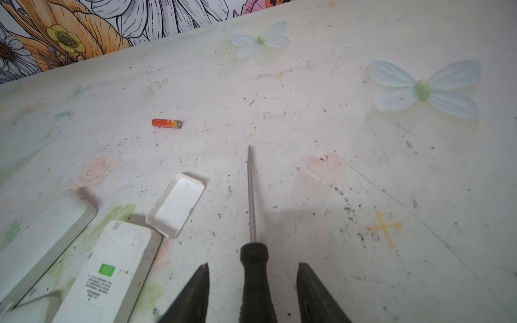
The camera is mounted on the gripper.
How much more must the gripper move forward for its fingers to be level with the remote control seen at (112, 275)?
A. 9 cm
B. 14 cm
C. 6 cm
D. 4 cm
D
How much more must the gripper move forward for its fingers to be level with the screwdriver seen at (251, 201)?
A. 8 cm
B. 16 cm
A
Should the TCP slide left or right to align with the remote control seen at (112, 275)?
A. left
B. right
A
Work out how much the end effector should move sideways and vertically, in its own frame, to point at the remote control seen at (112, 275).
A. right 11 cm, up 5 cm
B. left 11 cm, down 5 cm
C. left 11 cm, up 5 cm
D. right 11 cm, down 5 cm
B
